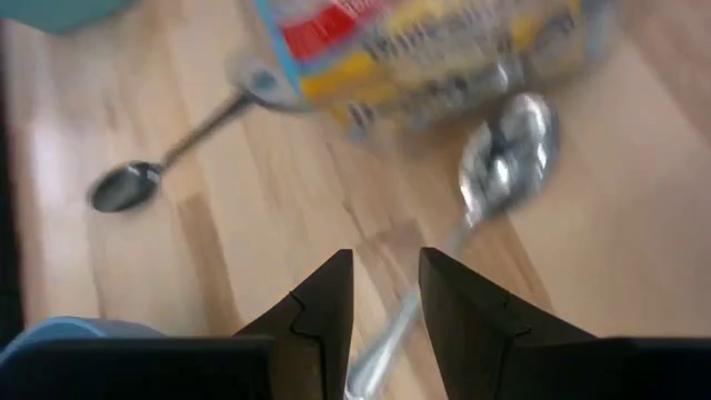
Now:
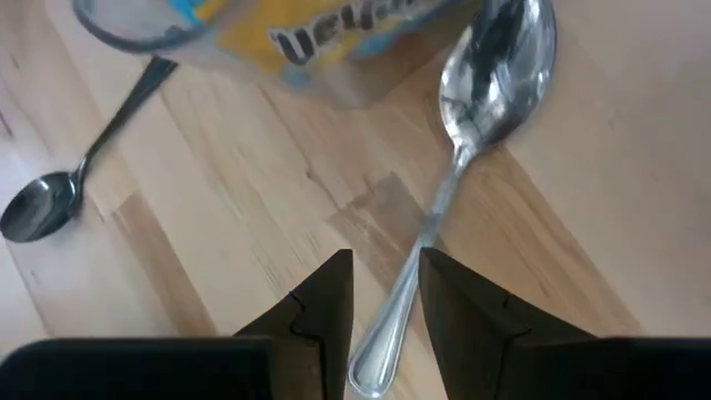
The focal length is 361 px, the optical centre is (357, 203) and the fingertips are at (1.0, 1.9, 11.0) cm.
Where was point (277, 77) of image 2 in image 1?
[340, 130]
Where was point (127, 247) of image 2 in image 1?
[182, 234]
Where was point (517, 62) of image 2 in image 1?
[521, 155]
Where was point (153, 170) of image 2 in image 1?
[221, 178]
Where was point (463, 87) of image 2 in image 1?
[480, 164]
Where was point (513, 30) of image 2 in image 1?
[521, 132]
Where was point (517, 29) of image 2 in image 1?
[524, 131]
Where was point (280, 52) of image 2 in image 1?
[349, 116]
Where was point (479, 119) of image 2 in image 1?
[488, 190]
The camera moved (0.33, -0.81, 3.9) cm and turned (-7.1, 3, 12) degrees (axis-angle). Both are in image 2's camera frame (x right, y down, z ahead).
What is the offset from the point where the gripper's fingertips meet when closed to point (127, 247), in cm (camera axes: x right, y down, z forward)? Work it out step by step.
In image 1: (182, 234)
Lens distortion: small
Without the rotation = (182, 234) rotated by (7.1, -3, -12) degrees = (166, 228)
Shift in x = 166 − 127 = 39 px
Pixels from centre = 166 − 357 = -191 px
Depth = (focal length × move right − pixels from centre × move ahead) / shift = (361 × 0.33 − (-191) × 3.9) / 39 = (119.13 − (-744.9)) / 39 = 864.03 / 39 = 22.2 cm
Right of the camera ≈ -14.3 cm
Down from the camera ≈ 2.7 cm
From the fingertips = (right, down, depth) − fingertips = (-14.3, 2.7, 22.2) − (1.0, 1.9, 11.0) = (-15.3, 0.8, 11.2) cm
Would closing now pinch that exact spot? no
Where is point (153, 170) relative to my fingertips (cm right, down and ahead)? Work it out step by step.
In image 1: (221, 178)
Lens distortion: small
Without the rotation = (221, 178) rotated by (7.1, -3, -12) degrees = (190, 164)
Shift in x = 190 − 153 = 37 px
Pixels from centre = 190 − 357 = -167 px
Depth = (focal length × move right − pixels from centre × move ahead) / shift = (361 × 0.33 − (-167) × 3.9) / 37 = (119.13 − (-651.3)) / 37 = 770.43 / 37 = 20.8 cm
Right of the camera = (x − centre x) × depth / focal length = (153 − 357) × 20.8 / 361 = -11.8 cm
Down from the camera = (y − centre y) × depth / focal length = (170 − 203) × 20.8 / 361 = -1.9 cm
From the fingertips = (right, down, depth) − fingertips = (-11.8, -1.9, 20.8) − (1.0, 1.9, 11.0) = (-12.8, -3.8, 9.8) cm
Would closing now pinch that exact spot? no
